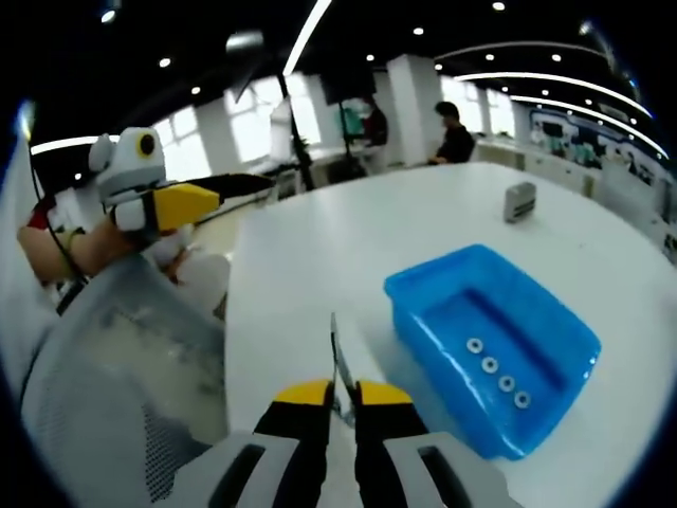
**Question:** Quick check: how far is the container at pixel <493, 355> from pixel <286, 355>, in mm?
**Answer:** Roughly 192 mm.

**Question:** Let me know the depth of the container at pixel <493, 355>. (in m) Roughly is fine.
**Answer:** Maybe 0.15 m.

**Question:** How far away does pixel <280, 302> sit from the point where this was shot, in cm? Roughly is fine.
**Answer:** It's roughly 27 cm from the lens.

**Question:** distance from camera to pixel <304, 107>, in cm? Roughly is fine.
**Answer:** It's 323 cm away.

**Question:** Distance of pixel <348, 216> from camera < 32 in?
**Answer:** yes

